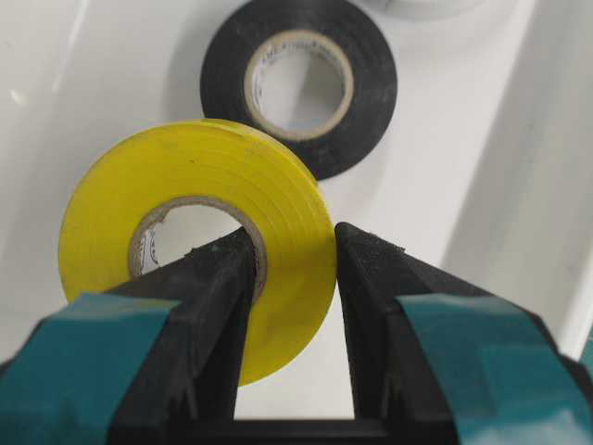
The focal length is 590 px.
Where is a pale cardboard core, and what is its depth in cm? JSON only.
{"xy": [299, 101], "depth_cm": 21.1}
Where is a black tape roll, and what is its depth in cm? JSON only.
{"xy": [332, 152], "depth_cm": 20.0}
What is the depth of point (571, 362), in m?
0.090
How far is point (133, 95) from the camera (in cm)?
22.2
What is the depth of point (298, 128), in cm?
21.2
